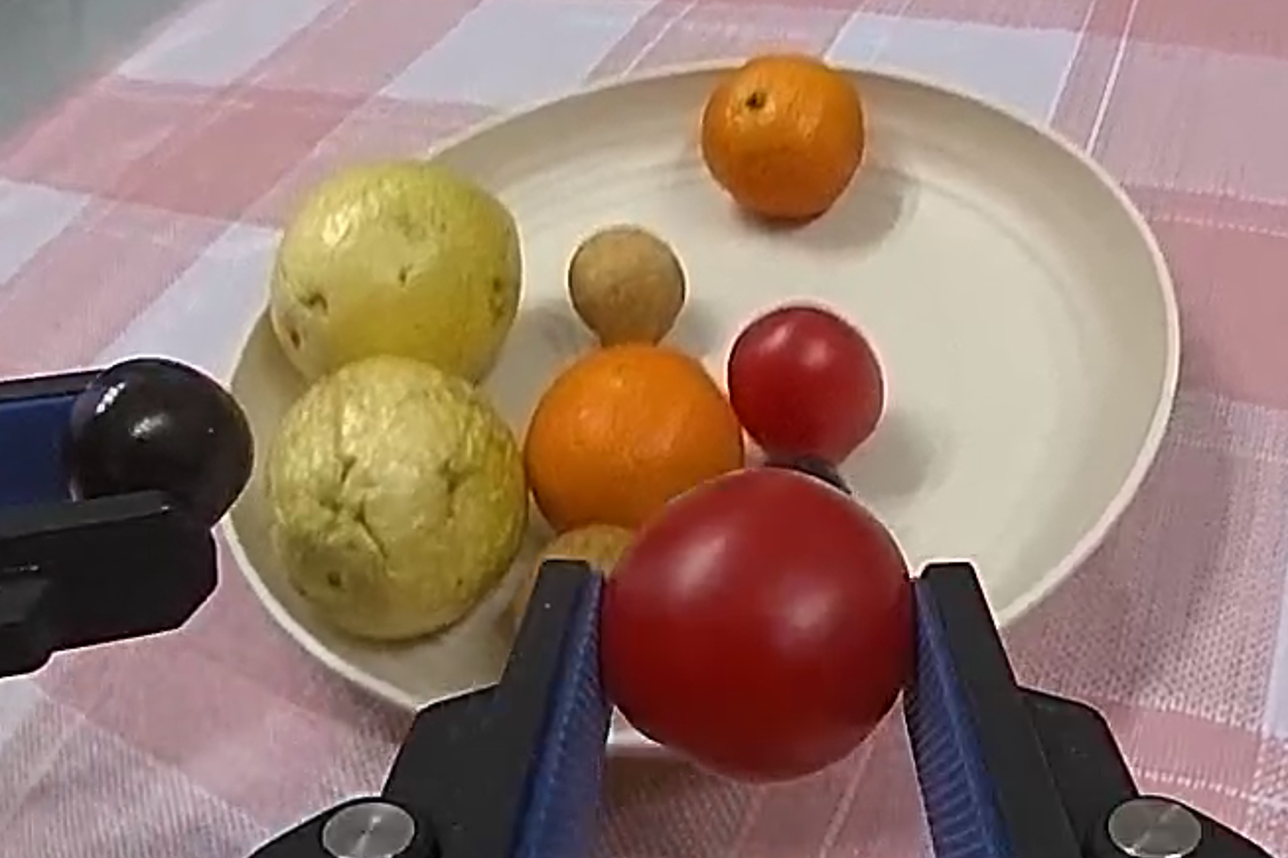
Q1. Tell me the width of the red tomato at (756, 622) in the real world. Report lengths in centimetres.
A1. 2.9cm.

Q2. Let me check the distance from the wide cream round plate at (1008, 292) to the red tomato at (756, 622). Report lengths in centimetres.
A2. 17.1cm.

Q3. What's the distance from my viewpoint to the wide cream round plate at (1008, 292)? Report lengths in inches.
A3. 10.3in.

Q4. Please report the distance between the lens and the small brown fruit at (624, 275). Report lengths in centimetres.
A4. 25.7cm.

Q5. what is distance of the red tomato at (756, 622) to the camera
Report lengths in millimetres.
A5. 105mm.

